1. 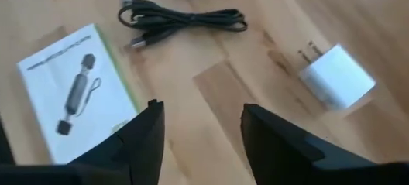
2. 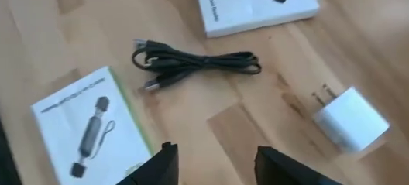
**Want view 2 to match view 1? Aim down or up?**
Down.

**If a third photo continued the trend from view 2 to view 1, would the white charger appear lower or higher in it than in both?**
Higher.

